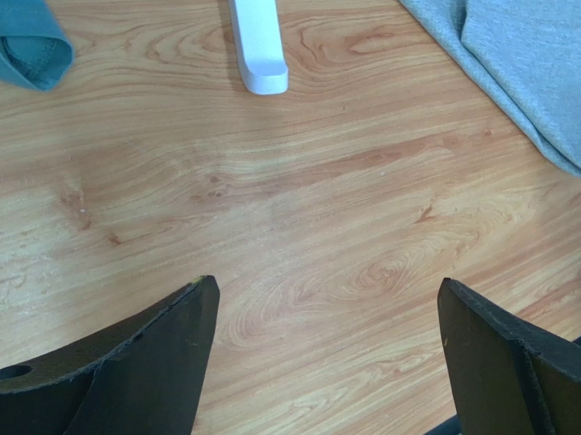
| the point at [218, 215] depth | 0.338m |
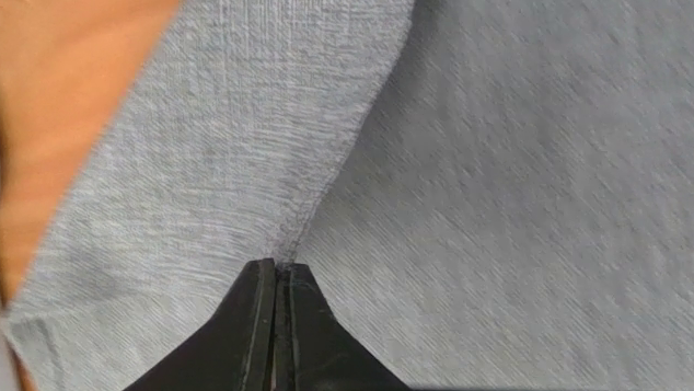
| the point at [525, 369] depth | 0.166m |
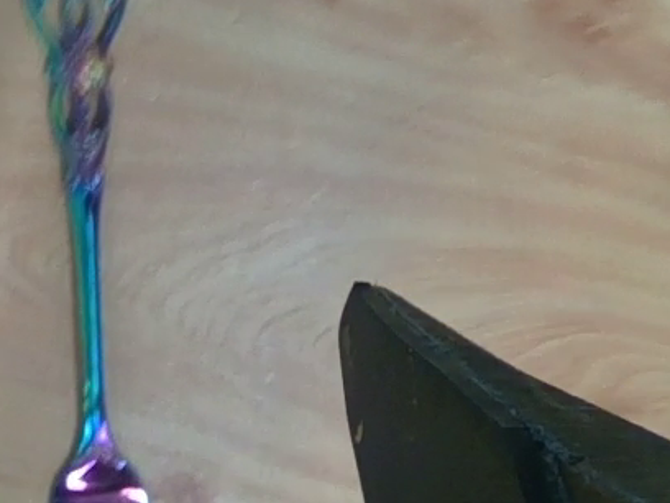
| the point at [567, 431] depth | 0.100m |
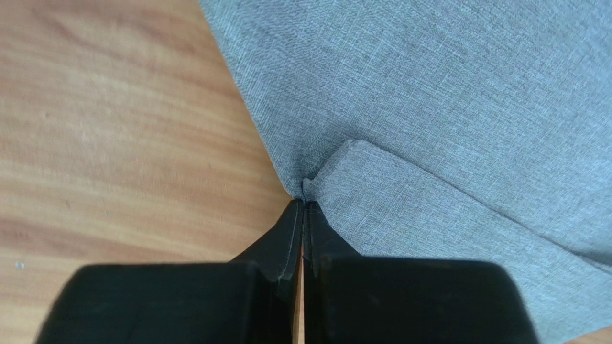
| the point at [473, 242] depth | 0.165m |
